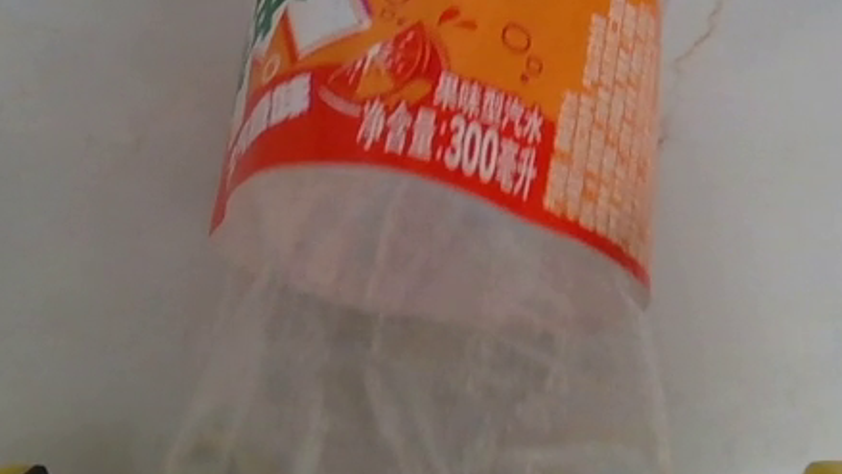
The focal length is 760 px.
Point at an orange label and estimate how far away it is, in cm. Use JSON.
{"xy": [442, 144], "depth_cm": 7.6}
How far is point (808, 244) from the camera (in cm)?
14.5
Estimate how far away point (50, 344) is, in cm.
11.8
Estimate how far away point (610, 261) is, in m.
0.084
